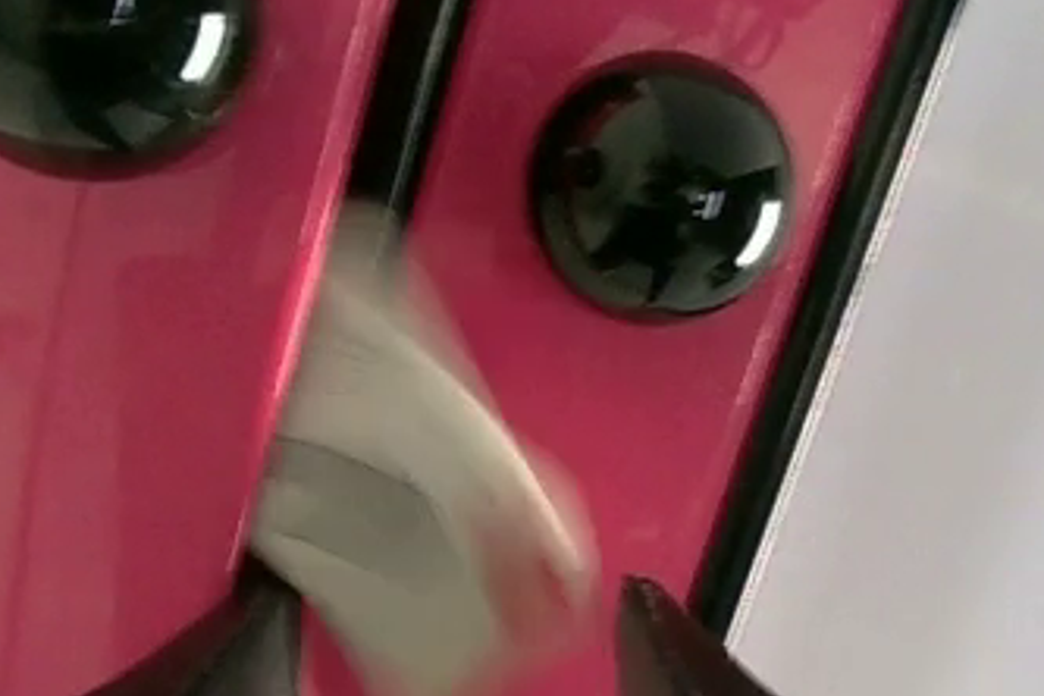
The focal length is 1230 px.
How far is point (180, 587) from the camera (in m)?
0.13
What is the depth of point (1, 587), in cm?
12.9
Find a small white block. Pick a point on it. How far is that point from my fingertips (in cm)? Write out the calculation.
Where the fingertips would meet: pixel (450, 600), depth ~ 14.9 cm
Small white block: pixel (424, 515), depth ~ 14.3 cm
Forward = object depth - fingertip depth = 14.3 - 14.9 = -0.6 cm
Right of the fingertips ~ -0.3 cm
Down from the fingertips ~ -1.1 cm
Total distance = sqrt(forward**2 + right**2 + down**2) = sqrt((-0.6)**2 + (-0.3)**2 + (-1.1)**2) = 1.3 cm
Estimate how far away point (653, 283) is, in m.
0.14
